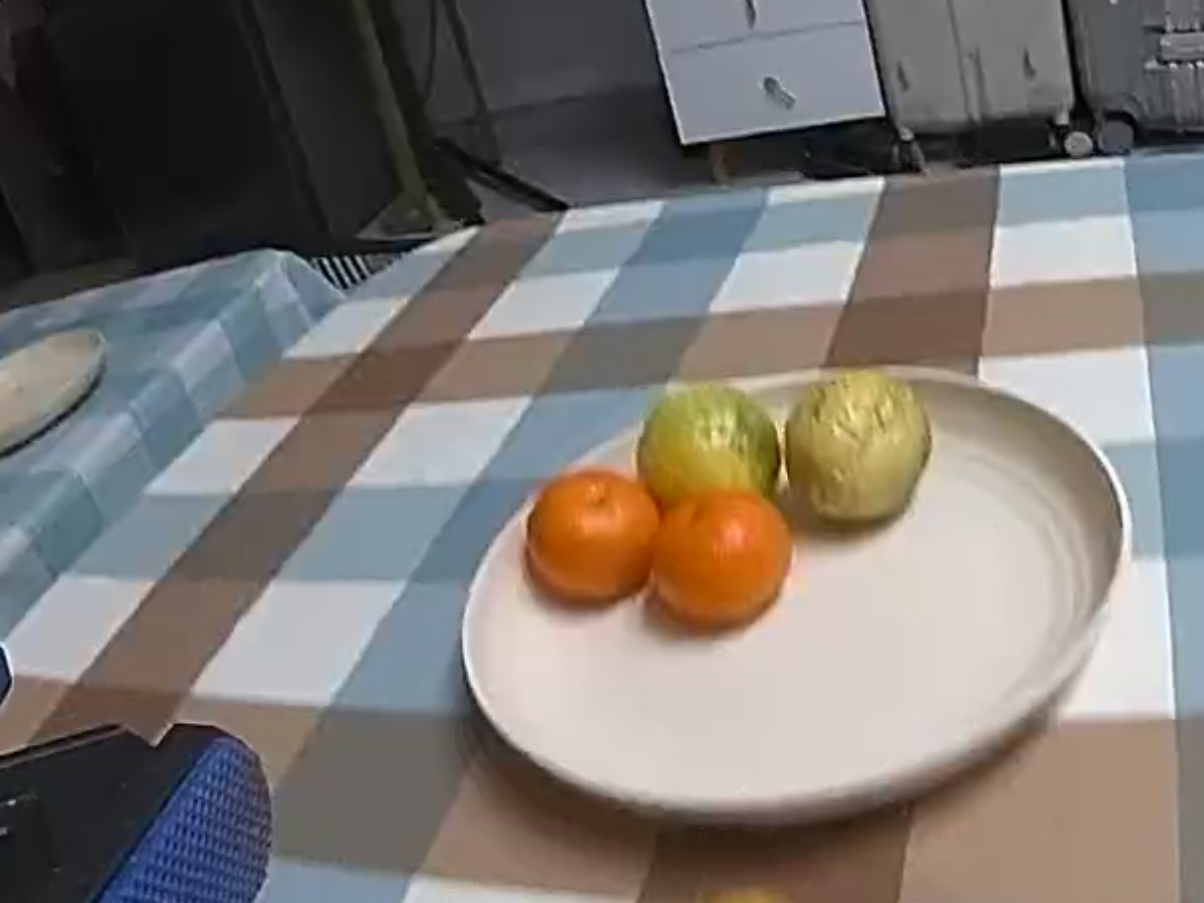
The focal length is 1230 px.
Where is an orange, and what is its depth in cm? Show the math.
Location: (589, 527)
Endpoints: (575, 603), (606, 471)
Apparent size = sqrt((606 - 575)^2 + (603 - 471)^2) = 136 px
Real size: about 4.3 cm
Depth = focal length * real size / apparent size = 1230 * 4.3 / 136 = 38.9 cm
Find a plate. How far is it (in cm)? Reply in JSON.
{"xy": [909, 644], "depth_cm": 35.2}
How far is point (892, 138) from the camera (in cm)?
202.5
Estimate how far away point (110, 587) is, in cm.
48.1
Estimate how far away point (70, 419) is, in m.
0.919
